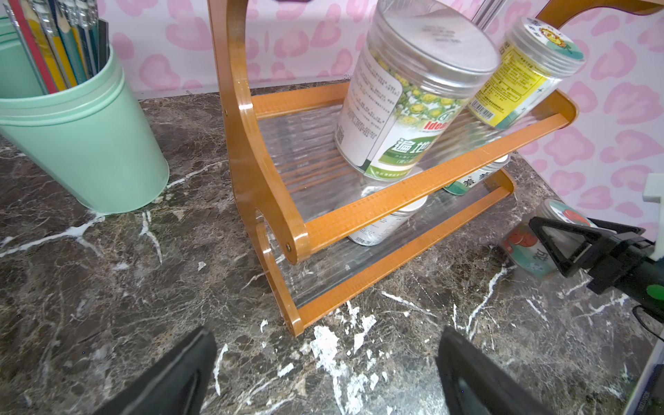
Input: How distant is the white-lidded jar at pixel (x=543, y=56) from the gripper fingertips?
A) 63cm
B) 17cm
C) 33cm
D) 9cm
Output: C) 33cm
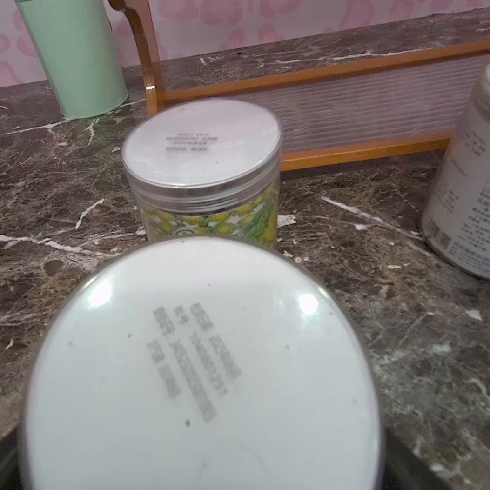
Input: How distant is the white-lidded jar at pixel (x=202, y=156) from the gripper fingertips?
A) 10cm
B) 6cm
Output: A) 10cm
